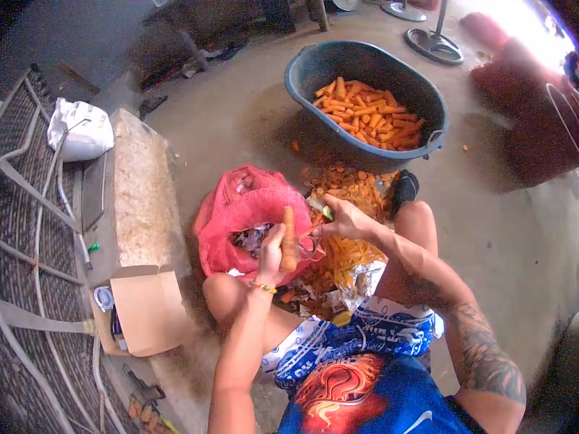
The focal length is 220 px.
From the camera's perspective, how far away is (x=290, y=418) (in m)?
0.26

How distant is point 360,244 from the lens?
0.77 metres

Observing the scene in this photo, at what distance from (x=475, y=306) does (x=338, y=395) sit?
0.28 metres

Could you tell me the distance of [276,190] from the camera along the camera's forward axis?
0.75m

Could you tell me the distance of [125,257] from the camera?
2.087 feet

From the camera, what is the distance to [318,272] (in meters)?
0.81

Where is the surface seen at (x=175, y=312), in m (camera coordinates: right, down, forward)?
(-0.417, 0.347, 0.677)

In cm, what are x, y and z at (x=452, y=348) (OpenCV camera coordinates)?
(25.8, 20.1, 23.0)

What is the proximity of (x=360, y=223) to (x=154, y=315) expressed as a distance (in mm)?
738

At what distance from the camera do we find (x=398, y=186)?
2.849 feet

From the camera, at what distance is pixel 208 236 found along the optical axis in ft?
2.43

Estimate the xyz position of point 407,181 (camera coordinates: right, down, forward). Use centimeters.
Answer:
(51.0, -15.7, 85.5)

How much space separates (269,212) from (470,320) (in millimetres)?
649

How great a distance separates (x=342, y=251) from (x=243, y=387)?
54.9cm

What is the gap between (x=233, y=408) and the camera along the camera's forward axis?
0.849 ft

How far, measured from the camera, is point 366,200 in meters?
0.89
